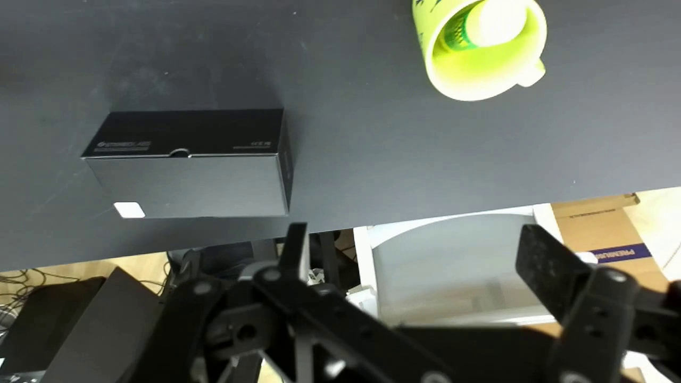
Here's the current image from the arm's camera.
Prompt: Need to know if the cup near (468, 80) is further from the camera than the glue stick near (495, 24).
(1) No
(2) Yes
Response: 2

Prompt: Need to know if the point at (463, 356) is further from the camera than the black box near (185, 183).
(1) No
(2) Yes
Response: 1

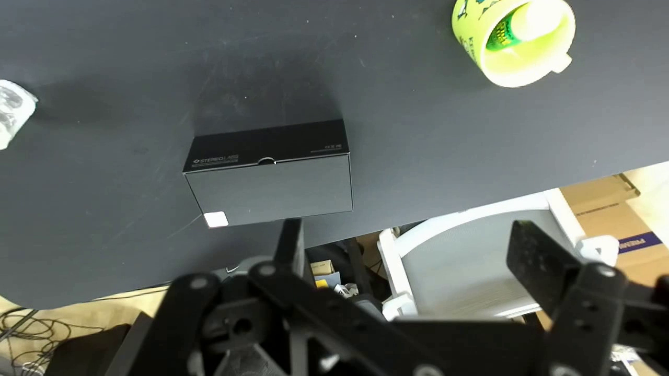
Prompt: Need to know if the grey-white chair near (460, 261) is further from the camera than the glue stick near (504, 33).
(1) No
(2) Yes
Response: 2

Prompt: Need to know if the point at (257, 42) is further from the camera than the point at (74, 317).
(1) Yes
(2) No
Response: 2

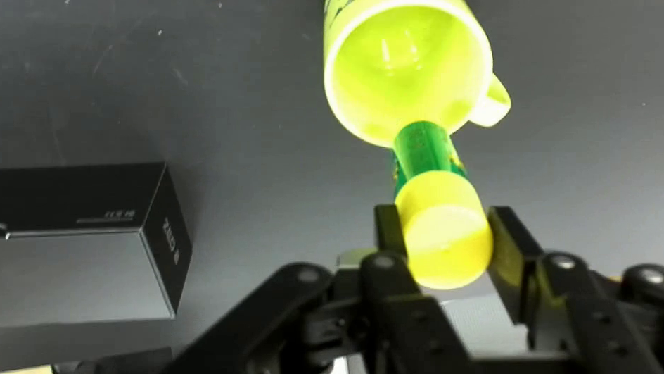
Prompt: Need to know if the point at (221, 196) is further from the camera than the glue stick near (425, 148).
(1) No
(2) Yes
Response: 2

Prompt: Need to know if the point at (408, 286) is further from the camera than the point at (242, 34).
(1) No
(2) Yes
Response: 1

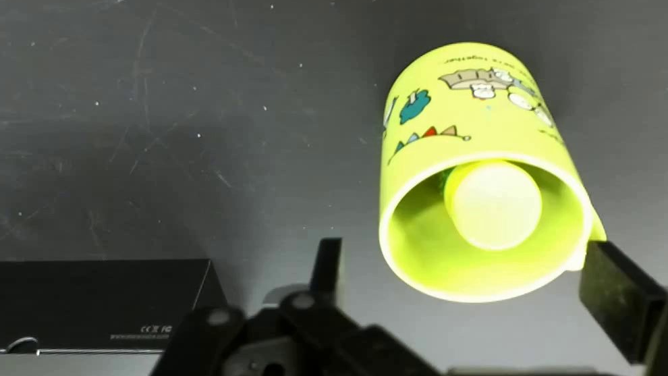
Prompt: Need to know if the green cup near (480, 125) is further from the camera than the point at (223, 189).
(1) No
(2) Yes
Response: 1

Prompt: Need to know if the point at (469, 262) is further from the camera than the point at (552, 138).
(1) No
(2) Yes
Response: 2

